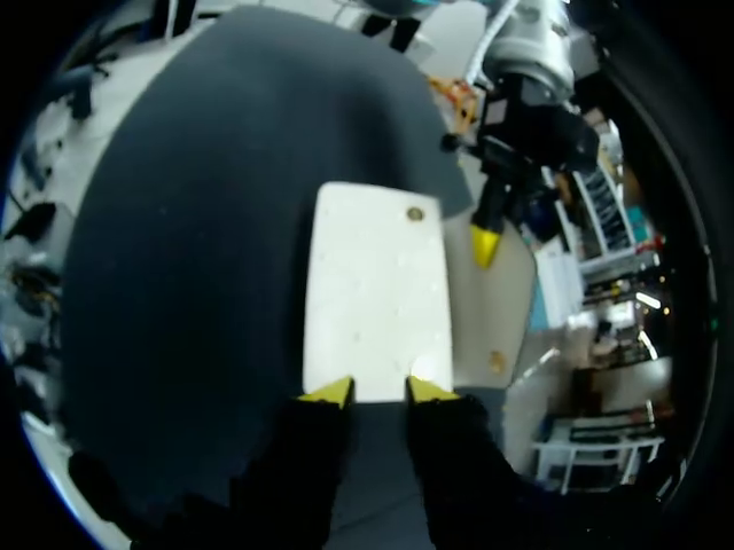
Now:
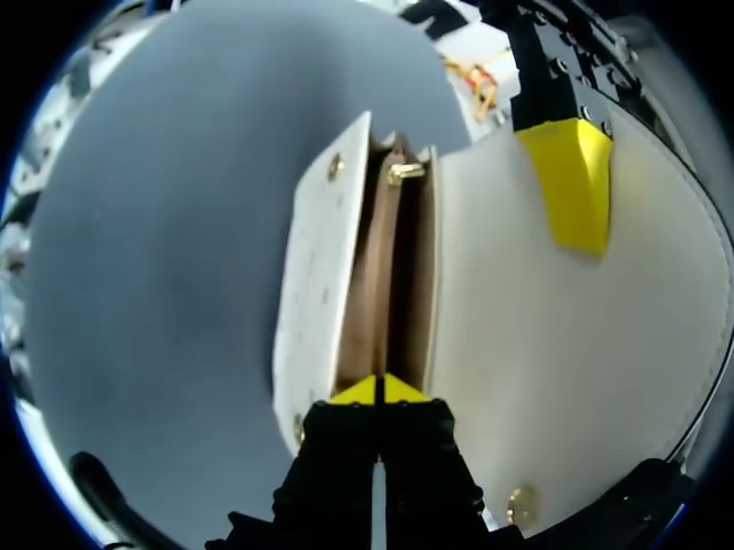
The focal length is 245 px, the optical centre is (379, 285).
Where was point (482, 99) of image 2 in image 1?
[463, 113]
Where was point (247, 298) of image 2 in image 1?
[305, 280]
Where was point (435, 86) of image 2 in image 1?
[425, 111]
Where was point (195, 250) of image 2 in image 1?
[261, 242]
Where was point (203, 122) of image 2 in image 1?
[252, 142]
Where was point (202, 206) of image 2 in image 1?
[263, 209]
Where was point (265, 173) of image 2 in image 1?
[310, 187]
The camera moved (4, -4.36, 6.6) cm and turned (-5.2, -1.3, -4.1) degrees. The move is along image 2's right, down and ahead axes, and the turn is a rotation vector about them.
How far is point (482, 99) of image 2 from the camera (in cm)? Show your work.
Same point in image 1: (463, 113)
Lens distortion: too large to triangulate
Estimated depth ~ 230.1 cm
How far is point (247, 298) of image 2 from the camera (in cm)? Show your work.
Same point in image 1: (305, 280)
Lens distortion: too large to triangulate
Estimated depth ~ 18.2 cm
